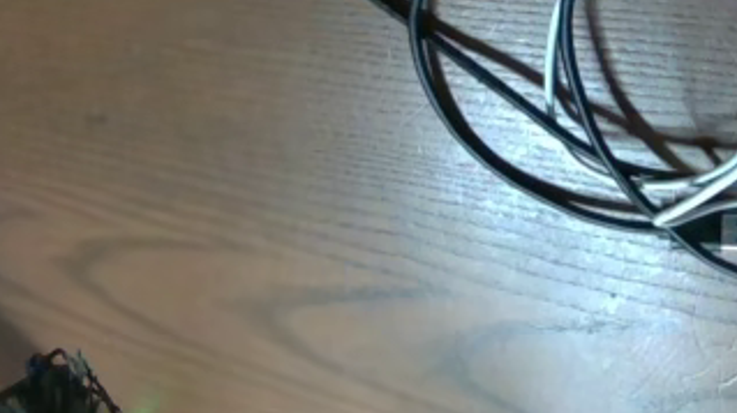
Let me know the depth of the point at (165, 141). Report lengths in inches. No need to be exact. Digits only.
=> 14
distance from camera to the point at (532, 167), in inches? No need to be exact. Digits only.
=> 11
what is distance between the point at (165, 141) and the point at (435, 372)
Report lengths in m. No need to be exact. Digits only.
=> 0.16
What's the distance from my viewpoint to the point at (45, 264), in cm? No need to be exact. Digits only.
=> 43
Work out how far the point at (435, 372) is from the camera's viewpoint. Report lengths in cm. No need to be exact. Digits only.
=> 36
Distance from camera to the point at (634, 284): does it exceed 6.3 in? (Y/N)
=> Y.
